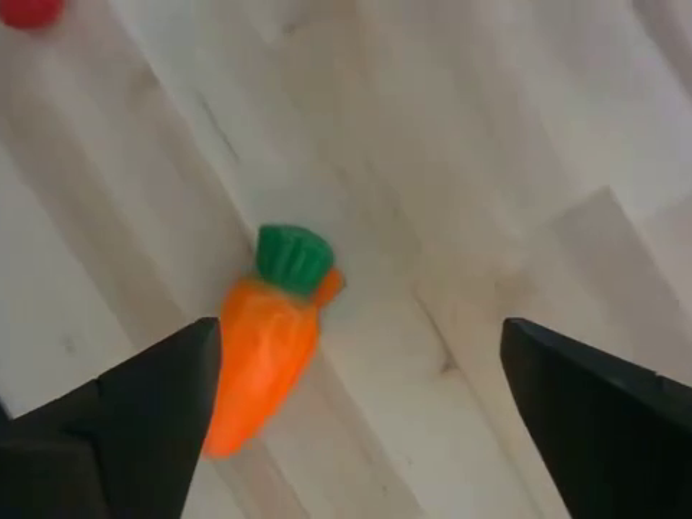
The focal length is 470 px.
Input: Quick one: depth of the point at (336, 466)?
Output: Close to 8.1 inches.
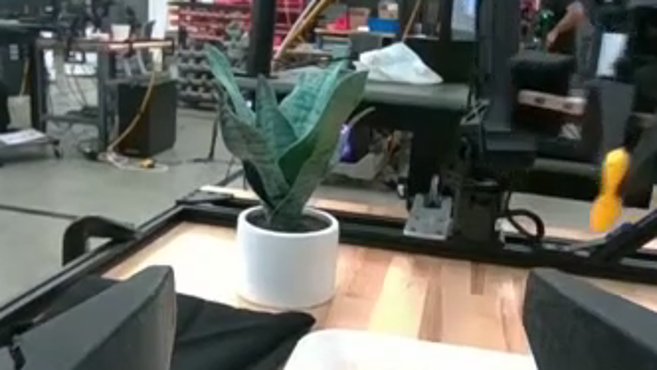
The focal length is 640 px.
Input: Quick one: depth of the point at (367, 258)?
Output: Close to 33.1 inches.
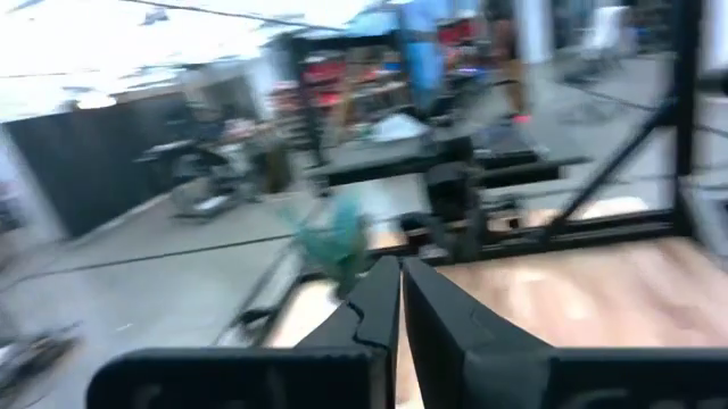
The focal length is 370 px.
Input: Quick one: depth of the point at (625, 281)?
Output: Close to 28.5 inches.
